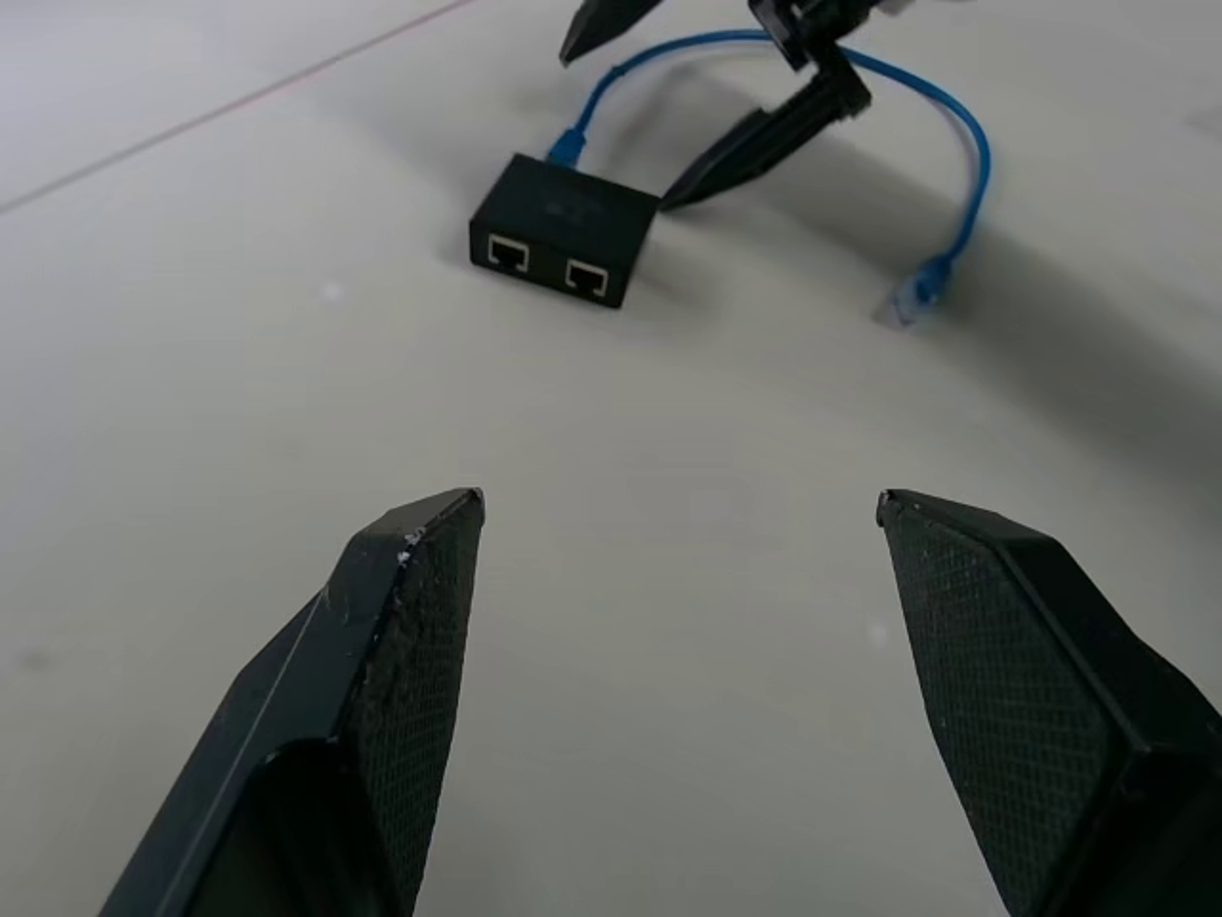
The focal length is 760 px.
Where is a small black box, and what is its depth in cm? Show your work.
Location: (558, 228)
Edge pixels: (483, 203), (637, 254)
Span in the image = √((637 - 483)² + (254 - 203)²) = 162 px
Physical span ≈ 5.2 cm
Distance from the camera = focal length · physical span / span in the image = 760 · 5.2 / 162 = 24.4 cm
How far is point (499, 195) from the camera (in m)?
0.247
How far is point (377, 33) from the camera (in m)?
0.324
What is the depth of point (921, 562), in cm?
9.4
